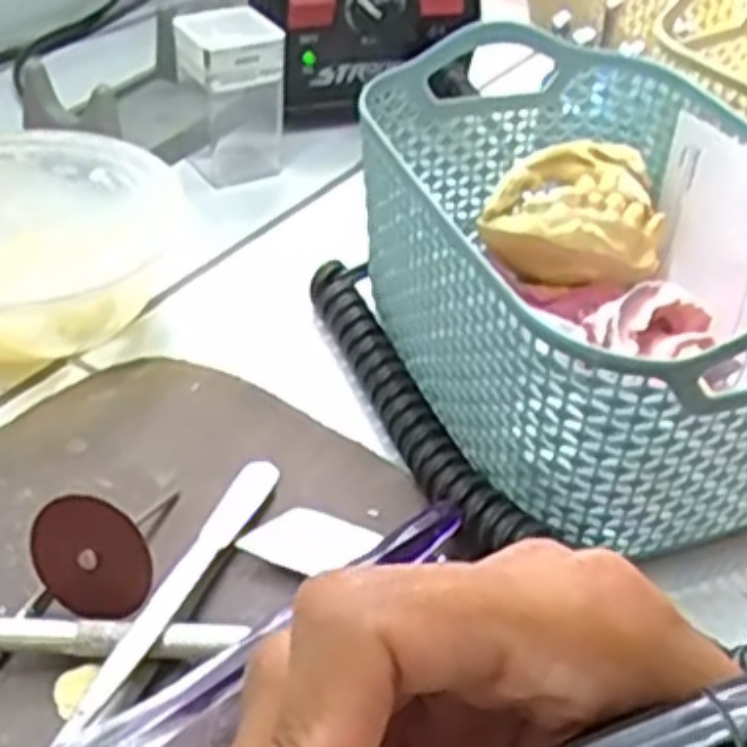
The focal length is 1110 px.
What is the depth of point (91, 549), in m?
0.277
